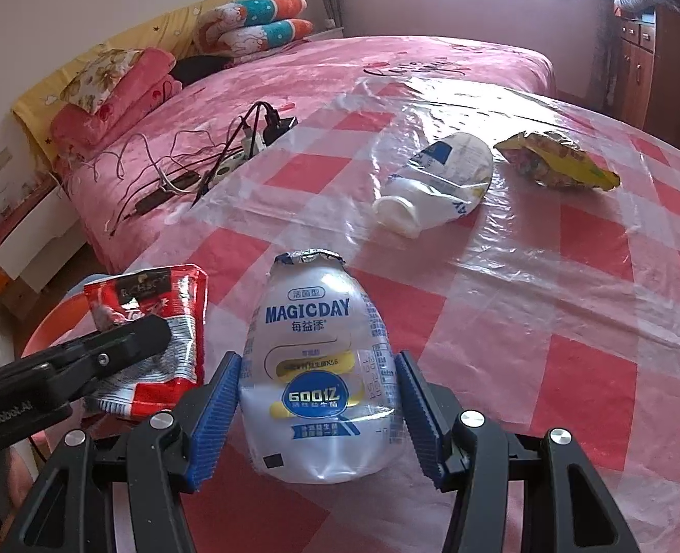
What is the depth value of the yellow wrapper near x=555, y=165? Reply in plain English.
In camera coordinates, the yellow wrapper near x=555, y=165 has a depth of 0.17 m.
From this vantage point, how far off is the crushed white bottle near x=437, y=180? Reply in plain English.
The crushed white bottle near x=437, y=180 appears at a camera distance of 0.18 m.
I want the one farther from the camera, the surface at x=310, y=50 or the surface at x=241, y=344. Reply in plain English.
Seen from the camera, of the surface at x=310, y=50 and the surface at x=241, y=344 the further one is the surface at x=310, y=50.
Tell me the distance from the viewpoint to the surface at x=344, y=37. Reply in plain English.
From where the picture was taken, the surface at x=344, y=37 is about 2.28 m away.
camera to the surface at x=492, y=278 distance pls
Reply in plain English.
The scene depth at the surface at x=492, y=278 is 0.15 m.
